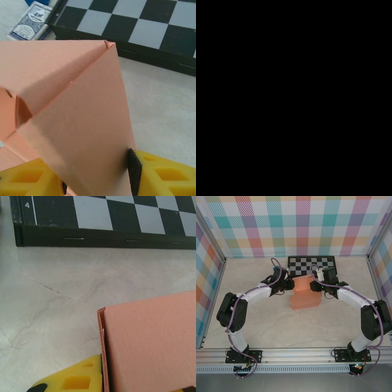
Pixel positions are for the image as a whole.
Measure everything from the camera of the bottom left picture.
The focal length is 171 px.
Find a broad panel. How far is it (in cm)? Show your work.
Position in the image: (179, 343)
Edge pixels: (170, 295), (187, 386)
Apparent size = sqrt((187 - 170)**2 + (386 - 295)**2) = 93 px
Physical size ~ 3.6 cm
Distance = focal length * physical size / apparent size = 171 * 3.6 / 93 = 6.6 cm
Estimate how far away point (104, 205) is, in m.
0.193
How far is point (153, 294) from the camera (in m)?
0.248
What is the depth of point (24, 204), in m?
0.154
